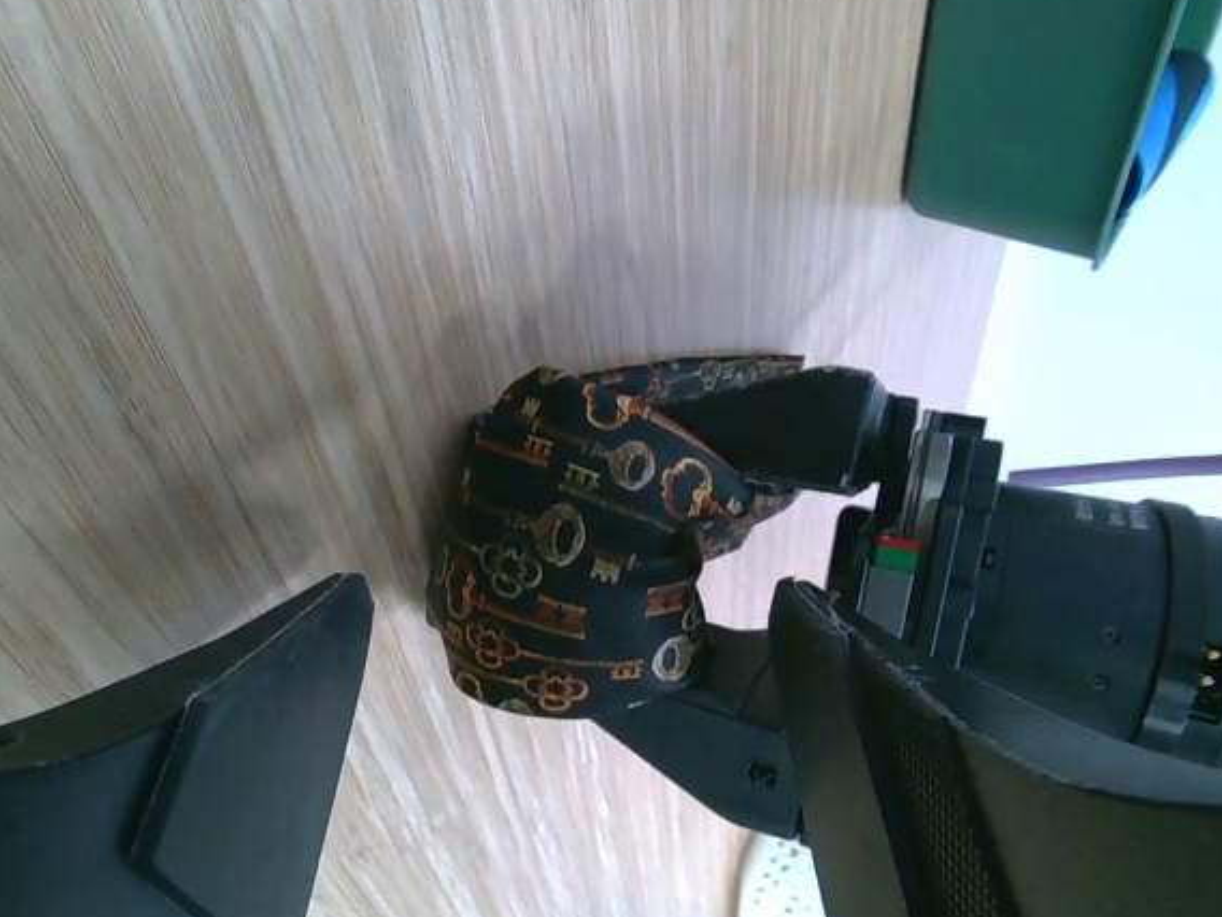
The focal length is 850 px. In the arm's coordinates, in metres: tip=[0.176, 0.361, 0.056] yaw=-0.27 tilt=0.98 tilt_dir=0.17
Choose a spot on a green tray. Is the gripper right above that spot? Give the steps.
Green tray: pixel (1044, 59)
Going straight down, the gripper lands at: (479, 546)
Offset right in the picture: about 0.277 m
Offset up in the picture: about 0.077 m
Picture right, in the arm's axes = (cos(yaw), sin(yaw)) = (cos(-0.27), sin(-0.27)) = (0.964, -0.267)
Picture up, in the arm's axes = (-sin(yaw), cos(yaw)) = (0.267, 0.964)
Move = offset right * picture right + offset up * picture up = 0.277 * (0.964, -0.267) + 0.077 * (0.267, 0.964) = (0.288, 0.000) m
Goal = tip + move = (0.176, 0.361) + (0.288, 0.000) = (0.464, 0.361) m
Distance to move = sqrt(0.288^2 + 0.000^2) = 0.288 m
Lined up (within 0.02 m)? 0.288 >= 0.02, so no
